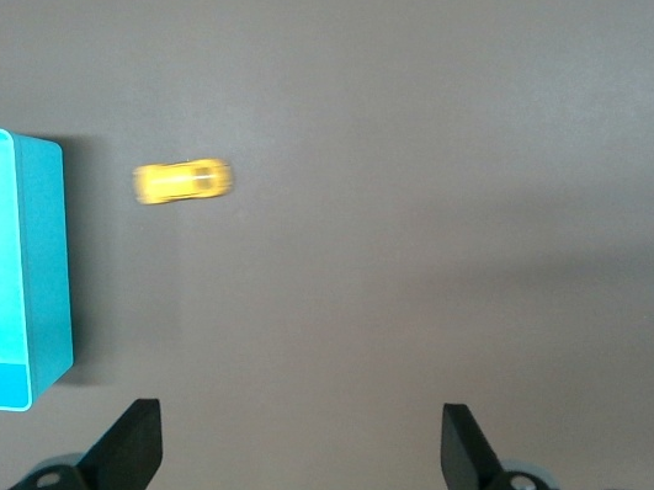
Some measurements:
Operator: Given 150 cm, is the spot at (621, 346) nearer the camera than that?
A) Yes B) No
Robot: A
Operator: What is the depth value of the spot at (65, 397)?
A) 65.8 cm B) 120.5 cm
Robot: A
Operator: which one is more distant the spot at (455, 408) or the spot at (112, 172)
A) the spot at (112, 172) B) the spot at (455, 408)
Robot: A
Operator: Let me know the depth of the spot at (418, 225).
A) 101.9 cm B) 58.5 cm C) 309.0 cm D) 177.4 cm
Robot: B
